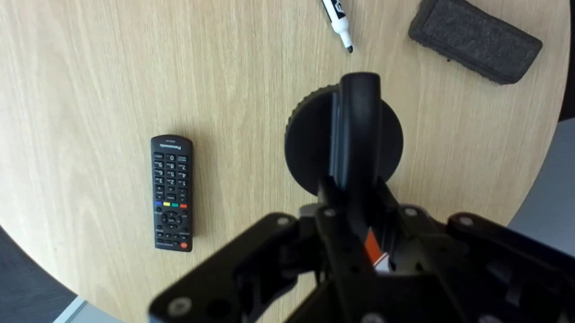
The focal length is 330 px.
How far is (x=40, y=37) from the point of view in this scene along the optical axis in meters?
0.396

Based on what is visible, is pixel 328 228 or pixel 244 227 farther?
pixel 244 227

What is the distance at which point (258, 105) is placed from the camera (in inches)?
15.83

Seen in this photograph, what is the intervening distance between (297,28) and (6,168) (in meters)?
0.436

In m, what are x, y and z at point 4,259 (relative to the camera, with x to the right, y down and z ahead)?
(-1.237, 0.420, 1.428)

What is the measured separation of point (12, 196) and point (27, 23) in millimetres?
239

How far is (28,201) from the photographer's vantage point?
18.33 inches

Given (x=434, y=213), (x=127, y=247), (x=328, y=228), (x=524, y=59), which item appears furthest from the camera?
(x=127, y=247)

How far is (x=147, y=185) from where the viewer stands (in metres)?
0.447

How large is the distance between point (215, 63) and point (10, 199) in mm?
360

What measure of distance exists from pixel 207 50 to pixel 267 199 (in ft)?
0.660

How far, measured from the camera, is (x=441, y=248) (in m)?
0.098

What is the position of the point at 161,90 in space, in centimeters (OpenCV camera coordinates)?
(-15.7, -8.9, 40.4)

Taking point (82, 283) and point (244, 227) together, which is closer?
point (244, 227)

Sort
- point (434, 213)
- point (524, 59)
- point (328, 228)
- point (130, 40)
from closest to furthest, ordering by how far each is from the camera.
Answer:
point (328, 228), point (524, 59), point (130, 40), point (434, 213)

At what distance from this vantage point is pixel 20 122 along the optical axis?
0.431m

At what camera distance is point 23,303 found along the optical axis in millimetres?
1504

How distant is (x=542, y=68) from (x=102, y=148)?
540 mm

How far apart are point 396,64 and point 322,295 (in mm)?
341

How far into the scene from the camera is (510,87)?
1.233ft

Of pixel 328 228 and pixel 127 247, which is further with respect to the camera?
pixel 127 247

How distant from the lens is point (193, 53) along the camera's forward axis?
1.271ft

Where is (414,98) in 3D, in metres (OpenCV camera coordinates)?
(0.146, -0.076, 0.386)
